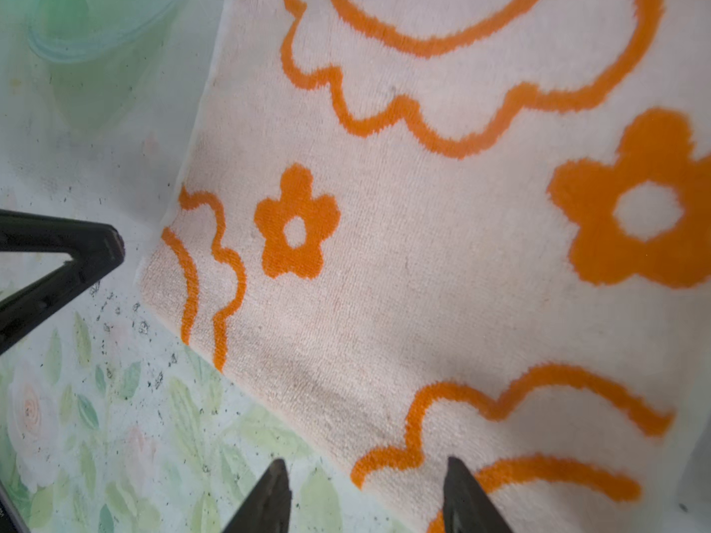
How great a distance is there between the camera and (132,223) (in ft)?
0.80

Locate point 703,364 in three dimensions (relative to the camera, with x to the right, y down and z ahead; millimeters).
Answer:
(102, 27, 94)

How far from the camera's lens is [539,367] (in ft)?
0.37

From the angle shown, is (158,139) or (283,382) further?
(158,139)

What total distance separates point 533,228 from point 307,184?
0.10 meters

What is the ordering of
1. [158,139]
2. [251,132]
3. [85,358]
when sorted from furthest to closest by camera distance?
[85,358] > [158,139] > [251,132]

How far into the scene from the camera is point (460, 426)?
4.87 inches

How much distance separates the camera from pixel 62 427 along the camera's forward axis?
11.29 inches

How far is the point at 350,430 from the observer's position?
146mm

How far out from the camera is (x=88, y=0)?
28.6 cm

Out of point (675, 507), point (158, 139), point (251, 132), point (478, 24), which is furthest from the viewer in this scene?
point (158, 139)

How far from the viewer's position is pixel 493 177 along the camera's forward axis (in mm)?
119

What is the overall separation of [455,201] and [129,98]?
0.25 metres

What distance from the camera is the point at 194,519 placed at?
0.20 meters

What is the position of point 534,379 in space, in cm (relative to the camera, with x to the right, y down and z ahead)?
(6.2, 3.7, 11.2)

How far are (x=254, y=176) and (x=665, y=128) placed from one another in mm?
164

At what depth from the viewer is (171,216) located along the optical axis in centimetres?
21.5

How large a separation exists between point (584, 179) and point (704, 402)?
71mm

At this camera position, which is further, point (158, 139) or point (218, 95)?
point (158, 139)

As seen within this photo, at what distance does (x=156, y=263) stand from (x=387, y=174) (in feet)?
0.55

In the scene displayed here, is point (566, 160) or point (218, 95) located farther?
point (218, 95)

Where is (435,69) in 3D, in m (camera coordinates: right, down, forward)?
(0.031, -0.070, 0.131)

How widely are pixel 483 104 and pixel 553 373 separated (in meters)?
0.09
